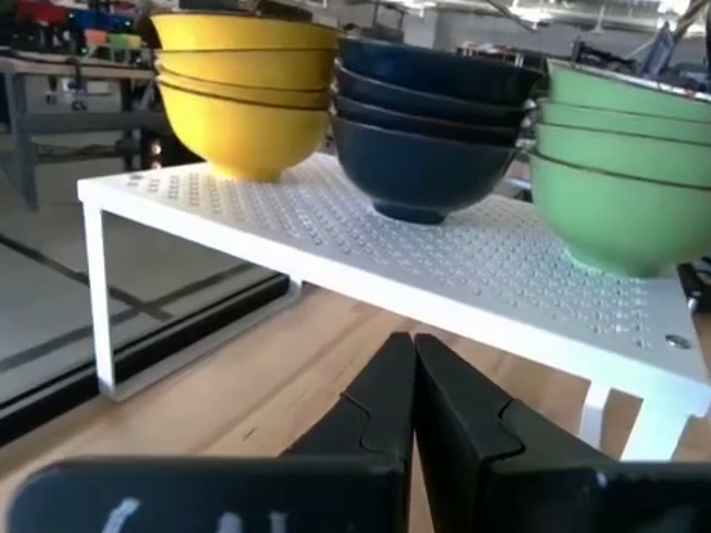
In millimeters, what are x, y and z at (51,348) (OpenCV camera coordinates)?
(-1085, 294, 1801)

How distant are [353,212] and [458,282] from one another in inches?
4.19

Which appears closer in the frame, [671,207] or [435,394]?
[435,394]

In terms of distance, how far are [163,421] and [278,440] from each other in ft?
0.251

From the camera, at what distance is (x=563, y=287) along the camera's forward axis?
232mm

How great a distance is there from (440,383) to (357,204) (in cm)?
25.2

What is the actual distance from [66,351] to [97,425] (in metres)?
1.732

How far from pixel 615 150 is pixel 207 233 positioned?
0.202 metres

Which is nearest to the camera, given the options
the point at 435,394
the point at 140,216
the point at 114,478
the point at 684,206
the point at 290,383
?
the point at 114,478

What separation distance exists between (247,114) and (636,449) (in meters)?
0.268

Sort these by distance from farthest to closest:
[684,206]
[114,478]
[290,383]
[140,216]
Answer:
[290,383]
[140,216]
[684,206]
[114,478]

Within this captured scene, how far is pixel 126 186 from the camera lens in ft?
0.961

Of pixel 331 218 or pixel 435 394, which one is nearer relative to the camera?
pixel 435 394

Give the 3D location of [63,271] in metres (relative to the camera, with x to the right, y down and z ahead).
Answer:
(-1.359, 0.026, 2.356)

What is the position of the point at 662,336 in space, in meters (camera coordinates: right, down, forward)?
(0.125, 0.028, 0.196)

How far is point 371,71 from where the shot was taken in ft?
0.830

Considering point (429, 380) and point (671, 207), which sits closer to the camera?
point (429, 380)

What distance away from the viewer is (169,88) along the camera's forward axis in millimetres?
320

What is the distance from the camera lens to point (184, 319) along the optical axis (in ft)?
1.419

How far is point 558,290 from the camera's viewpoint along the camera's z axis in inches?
8.95

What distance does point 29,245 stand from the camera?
2.544m

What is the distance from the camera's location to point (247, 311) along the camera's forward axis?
48.8cm

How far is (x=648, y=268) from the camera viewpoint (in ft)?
0.856
